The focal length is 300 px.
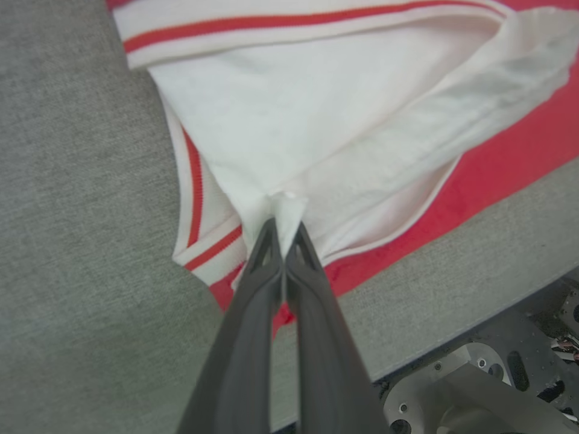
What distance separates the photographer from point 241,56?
103mm

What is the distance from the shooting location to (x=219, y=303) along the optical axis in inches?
4.76

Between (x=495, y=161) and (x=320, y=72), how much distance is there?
9.4cm

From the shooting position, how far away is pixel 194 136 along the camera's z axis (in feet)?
0.344

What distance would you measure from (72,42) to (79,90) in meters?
0.018

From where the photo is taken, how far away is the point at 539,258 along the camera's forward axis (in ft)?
0.530

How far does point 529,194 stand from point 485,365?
0.373 meters

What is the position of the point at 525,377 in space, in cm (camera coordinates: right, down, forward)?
(34.5, 23.4, 43.9)

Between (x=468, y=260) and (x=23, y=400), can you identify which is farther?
(x=468, y=260)

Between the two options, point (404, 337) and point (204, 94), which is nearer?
point (204, 94)

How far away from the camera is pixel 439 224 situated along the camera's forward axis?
5.43 inches

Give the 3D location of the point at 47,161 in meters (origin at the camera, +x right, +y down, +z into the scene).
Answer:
(-0.088, -0.020, 0.100)

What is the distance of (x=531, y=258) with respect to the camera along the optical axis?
0.160m

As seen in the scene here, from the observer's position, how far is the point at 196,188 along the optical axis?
0.110m

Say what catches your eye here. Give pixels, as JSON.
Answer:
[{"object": "white sleeve fabric", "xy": [285, 204]}]

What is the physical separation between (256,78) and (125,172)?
0.060 meters

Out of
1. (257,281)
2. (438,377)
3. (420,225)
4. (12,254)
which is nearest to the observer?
(257,281)

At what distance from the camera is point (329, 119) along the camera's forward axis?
0.115m
